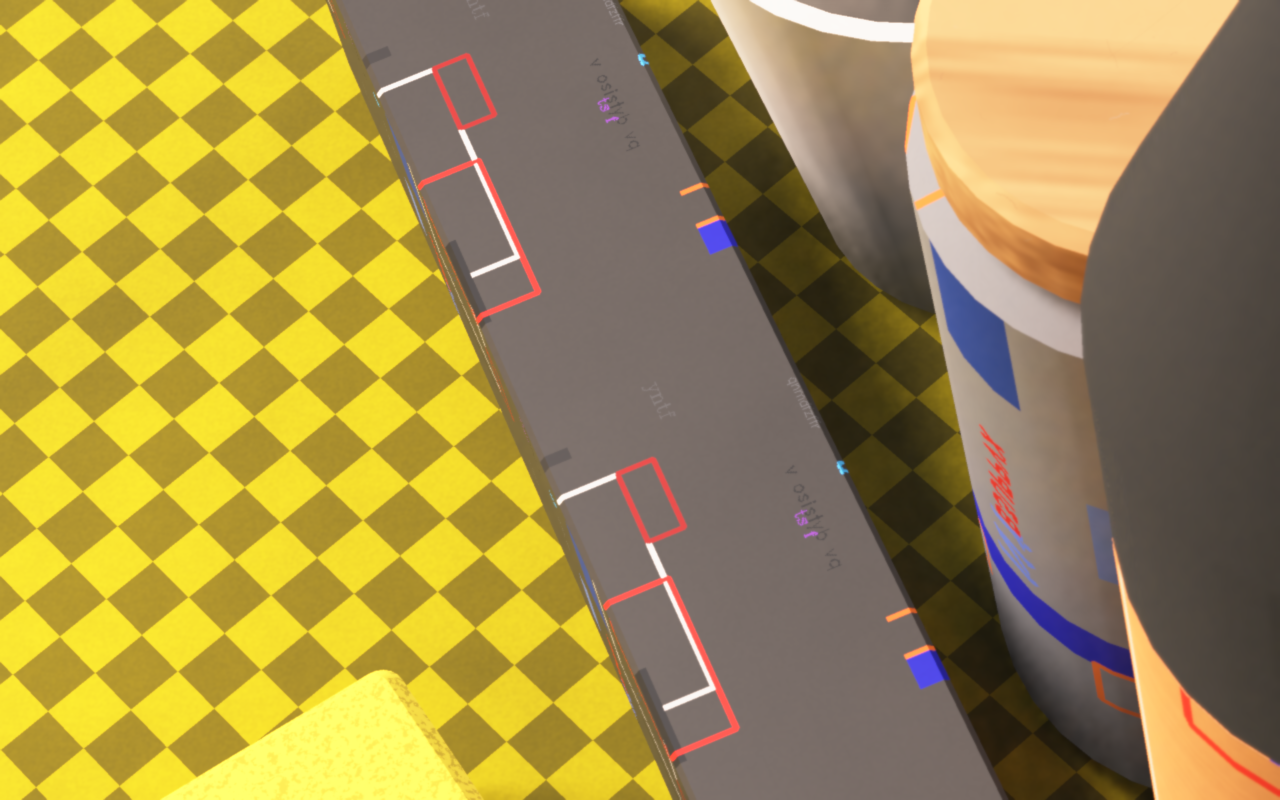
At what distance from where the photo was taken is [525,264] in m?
0.66

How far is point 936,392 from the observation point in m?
0.70

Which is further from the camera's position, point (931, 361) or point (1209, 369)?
point (931, 361)

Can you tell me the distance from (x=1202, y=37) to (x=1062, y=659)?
108 mm

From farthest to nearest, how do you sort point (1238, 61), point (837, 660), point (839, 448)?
point (839, 448)
point (837, 660)
point (1238, 61)

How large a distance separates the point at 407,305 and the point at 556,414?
0.08 m

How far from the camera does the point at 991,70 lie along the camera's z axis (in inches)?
22.13

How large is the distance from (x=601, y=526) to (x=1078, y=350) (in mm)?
96

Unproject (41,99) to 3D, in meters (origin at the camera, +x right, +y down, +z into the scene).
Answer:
(-0.094, -0.047, 0.755)

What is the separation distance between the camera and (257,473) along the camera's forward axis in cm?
71.0

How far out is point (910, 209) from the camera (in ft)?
2.21

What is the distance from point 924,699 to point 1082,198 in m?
0.09

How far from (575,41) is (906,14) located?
2.55 inches

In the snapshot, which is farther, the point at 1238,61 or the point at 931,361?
the point at 931,361

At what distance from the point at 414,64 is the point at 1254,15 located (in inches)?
10.39

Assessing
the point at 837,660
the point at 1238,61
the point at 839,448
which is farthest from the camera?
the point at 839,448

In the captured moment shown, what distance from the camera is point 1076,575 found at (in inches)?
24.02

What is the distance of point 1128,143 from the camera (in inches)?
21.78

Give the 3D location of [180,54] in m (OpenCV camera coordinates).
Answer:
(-0.072, -0.054, 0.755)

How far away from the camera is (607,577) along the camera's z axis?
633 mm

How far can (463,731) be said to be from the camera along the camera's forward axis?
0.68 metres

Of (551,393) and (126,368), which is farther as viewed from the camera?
(126,368)

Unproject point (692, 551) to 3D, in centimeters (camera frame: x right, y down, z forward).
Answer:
(0.7, 2.0, 63.3)
